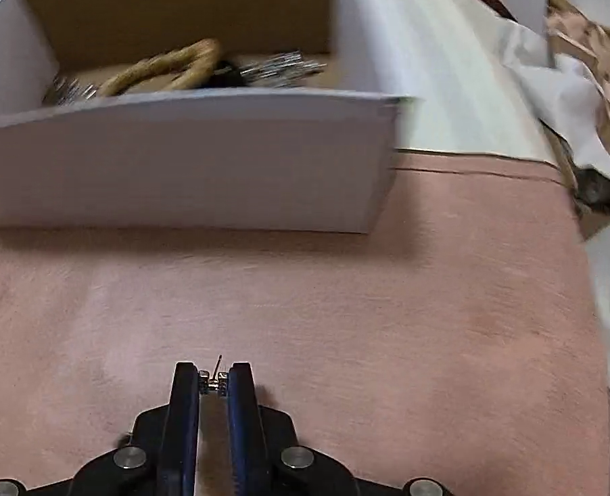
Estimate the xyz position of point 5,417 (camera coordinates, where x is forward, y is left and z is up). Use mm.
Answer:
(116, 108, -64)

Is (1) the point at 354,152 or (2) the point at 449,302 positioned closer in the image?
(1) the point at 354,152

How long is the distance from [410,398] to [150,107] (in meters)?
0.12

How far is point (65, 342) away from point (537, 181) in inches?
8.61

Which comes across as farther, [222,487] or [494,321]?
[494,321]

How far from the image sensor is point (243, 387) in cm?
10.3

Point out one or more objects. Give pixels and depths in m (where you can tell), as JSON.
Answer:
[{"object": "white cardboard box", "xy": [161, 162], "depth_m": 0.123}, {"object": "pink cloth", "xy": [351, 324], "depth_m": 0.143}, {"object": "wooden bead bracelet", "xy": [165, 70]}, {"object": "small metal earring", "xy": [214, 383], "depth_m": 0.126}]

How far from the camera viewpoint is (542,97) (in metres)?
0.55

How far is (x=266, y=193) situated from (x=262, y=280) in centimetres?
3.2

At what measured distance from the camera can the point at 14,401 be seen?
11.9cm

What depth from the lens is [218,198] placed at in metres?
0.14

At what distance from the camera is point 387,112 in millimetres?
107

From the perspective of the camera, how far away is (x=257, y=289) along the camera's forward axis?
14.7cm

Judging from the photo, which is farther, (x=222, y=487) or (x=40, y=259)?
(x=40, y=259)

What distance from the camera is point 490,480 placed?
4.70 inches

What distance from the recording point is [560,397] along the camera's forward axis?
13.3 cm

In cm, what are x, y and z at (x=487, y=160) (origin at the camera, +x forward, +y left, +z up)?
(18.2, -8.8, 4.1)

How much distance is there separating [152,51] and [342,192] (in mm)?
150
